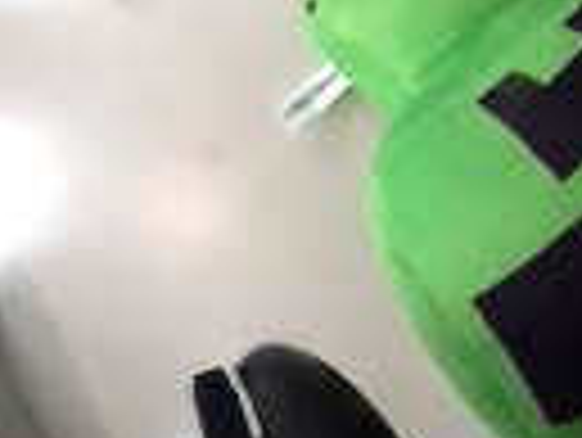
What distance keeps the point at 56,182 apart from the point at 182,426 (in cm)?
18.8

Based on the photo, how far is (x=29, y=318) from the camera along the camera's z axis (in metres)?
0.23

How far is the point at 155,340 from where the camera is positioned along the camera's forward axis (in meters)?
0.20

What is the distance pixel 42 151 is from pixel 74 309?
115mm

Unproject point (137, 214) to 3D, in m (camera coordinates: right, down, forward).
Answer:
(-0.082, -0.002, 0.179)

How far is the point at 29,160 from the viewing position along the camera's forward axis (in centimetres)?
18.9

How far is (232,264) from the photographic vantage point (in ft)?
0.57

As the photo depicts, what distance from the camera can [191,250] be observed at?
17.6 centimetres

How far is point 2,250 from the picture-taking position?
0.714ft

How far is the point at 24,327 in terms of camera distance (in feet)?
0.76

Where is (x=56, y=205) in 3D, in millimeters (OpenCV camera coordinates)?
(-149, -7, 191)

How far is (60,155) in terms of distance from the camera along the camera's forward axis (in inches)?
7.15

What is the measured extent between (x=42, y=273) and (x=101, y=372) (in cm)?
8.7

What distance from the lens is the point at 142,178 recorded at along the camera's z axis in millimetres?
173

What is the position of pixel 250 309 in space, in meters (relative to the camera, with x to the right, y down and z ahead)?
(-0.019, 0.046, 0.177)
